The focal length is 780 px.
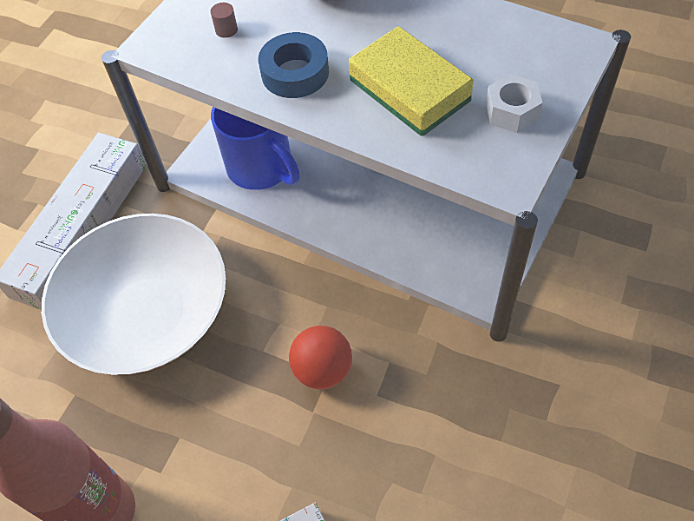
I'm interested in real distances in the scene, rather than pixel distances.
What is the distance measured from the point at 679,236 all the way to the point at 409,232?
0.269m

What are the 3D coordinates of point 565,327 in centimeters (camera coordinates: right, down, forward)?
(20.5, 6.3, 72.7)

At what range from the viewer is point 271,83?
63.9cm

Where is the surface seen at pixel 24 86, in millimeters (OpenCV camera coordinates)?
(-389, -210, 935)

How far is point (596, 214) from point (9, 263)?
23.07 inches

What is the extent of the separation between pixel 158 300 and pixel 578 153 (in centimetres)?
44.7

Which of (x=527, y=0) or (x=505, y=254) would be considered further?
(x=527, y=0)

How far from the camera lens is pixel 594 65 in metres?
0.646

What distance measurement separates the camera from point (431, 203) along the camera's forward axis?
794 millimetres

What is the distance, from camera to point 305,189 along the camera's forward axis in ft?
2.665

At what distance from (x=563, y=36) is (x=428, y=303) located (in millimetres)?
270

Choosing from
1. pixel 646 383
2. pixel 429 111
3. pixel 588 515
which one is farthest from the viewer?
pixel 646 383

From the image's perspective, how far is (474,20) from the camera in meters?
0.682

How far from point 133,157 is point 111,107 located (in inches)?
4.65

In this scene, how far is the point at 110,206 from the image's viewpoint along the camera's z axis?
81.3cm

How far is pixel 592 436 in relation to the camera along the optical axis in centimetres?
67.1

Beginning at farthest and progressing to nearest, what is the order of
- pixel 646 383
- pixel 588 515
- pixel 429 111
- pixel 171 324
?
pixel 171 324 > pixel 646 383 > pixel 588 515 > pixel 429 111

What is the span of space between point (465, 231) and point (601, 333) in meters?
0.162

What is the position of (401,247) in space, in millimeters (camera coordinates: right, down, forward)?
(54, -12, 768)

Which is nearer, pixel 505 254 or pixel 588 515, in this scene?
pixel 588 515

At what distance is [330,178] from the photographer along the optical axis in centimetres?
81.8

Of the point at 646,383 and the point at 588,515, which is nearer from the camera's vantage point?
the point at 588,515

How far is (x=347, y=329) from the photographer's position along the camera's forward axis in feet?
2.423
